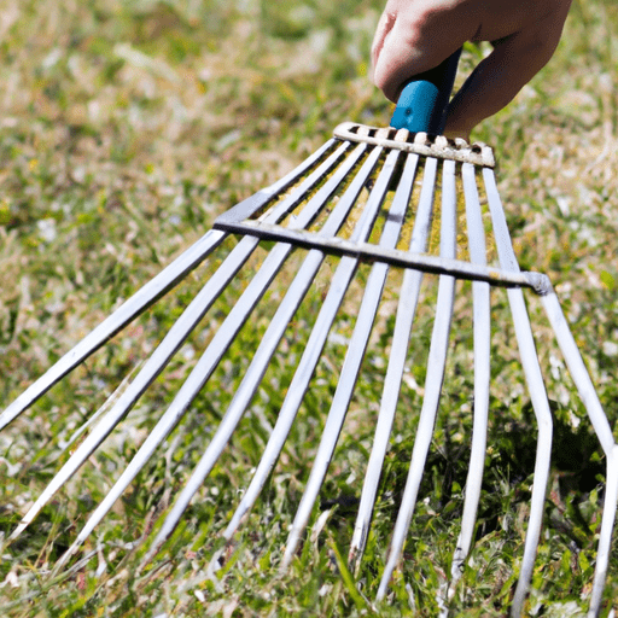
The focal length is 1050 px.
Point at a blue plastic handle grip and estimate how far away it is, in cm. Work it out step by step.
Pixel: (426, 99)
Edges: (407, 128), (460, 50)
Apparent span = sqrt((460 - 407)**2 + (128 - 50)**2) = 94 px
Actual span ~ 6.1 cm
Depth = focal length * actual span / apparent span = 1050 * 6.1 / 94 = 68.1 cm
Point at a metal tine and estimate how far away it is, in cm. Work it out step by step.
Pixel: (427, 409)
Edges: (380, 598), (453, 228)
Apparent span = sqrt((453 - 380)**2 + (598 - 228)**2) = 377 px
Actual span ~ 19.7 cm
Depth = focal length * actual span / apparent span = 1050 * 19.7 / 377 = 54.9 cm
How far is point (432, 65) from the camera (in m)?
0.664
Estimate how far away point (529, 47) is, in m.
0.677
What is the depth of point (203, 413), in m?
0.725
